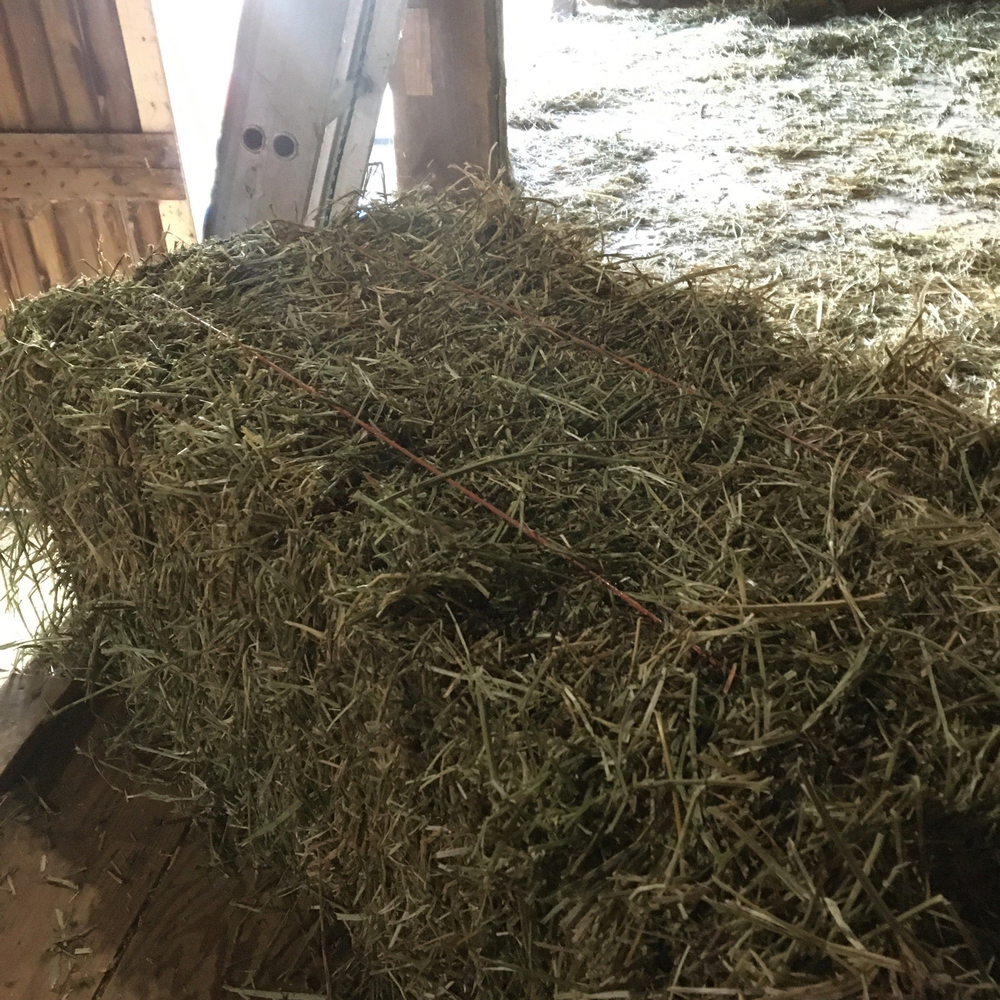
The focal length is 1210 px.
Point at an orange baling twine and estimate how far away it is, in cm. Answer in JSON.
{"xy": [425, 464], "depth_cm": 111.0}
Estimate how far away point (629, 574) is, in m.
1.014
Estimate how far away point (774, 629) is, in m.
0.947
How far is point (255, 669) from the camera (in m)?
1.157
